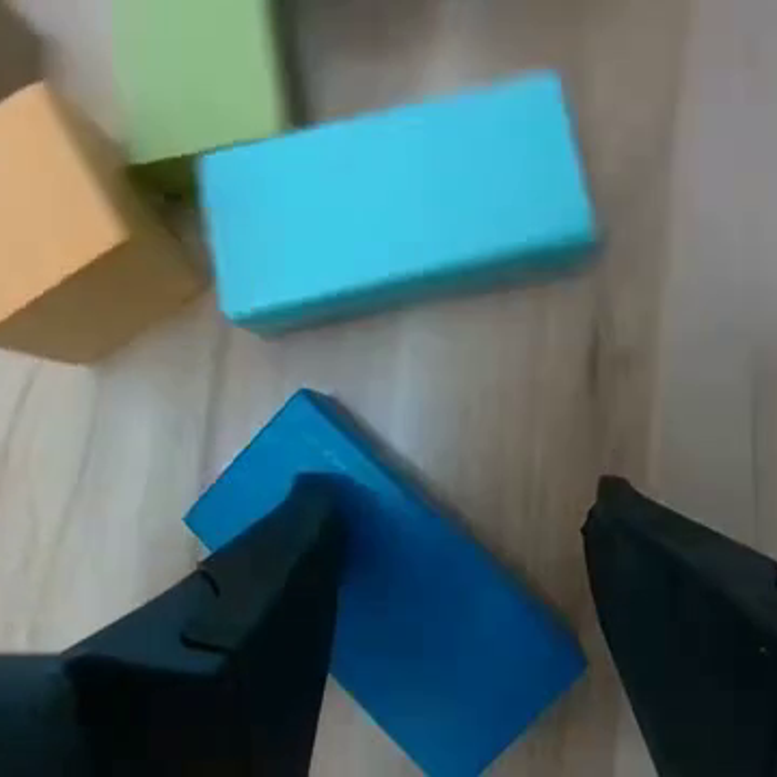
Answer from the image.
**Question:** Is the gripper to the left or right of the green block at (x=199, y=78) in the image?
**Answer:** right

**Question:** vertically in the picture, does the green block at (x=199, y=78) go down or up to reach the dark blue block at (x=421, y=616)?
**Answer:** down

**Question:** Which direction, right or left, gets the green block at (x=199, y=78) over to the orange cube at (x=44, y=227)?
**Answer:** left

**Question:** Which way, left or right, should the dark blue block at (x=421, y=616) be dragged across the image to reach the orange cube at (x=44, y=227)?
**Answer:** left

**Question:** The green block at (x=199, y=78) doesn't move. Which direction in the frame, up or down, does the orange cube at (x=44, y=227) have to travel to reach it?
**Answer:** up

